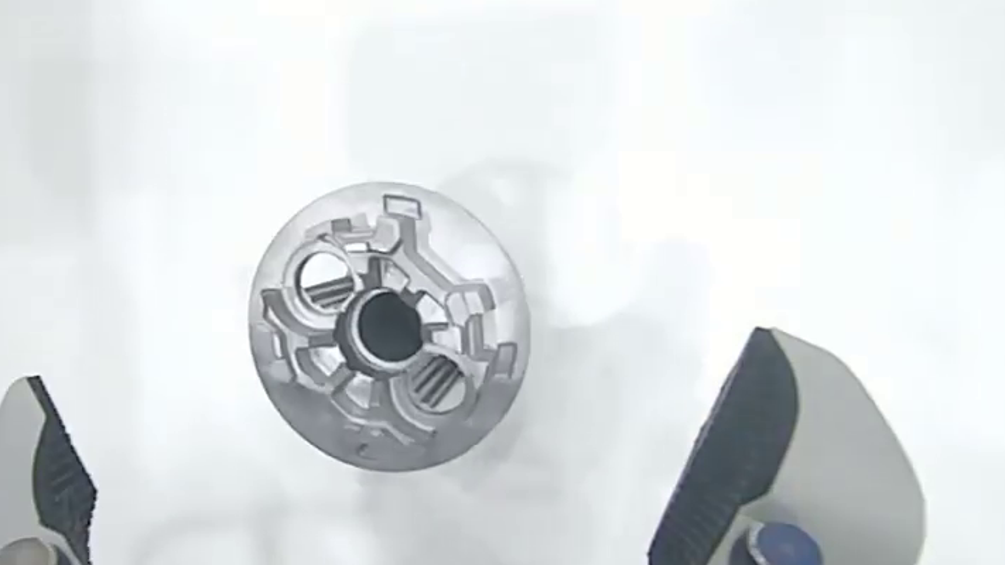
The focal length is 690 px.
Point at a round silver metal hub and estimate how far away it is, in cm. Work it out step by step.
Location: (390, 332)
Edges: (388, 184), (388, 469)
Span in pixels = 469 - 184 = 285 px
True span: about 5.7 cm
Depth = focal length * true span / span in pixels = 690 * 5.7 / 285 = 13.8 cm
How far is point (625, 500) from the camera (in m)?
0.181
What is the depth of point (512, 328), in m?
0.129
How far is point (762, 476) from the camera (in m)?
0.080
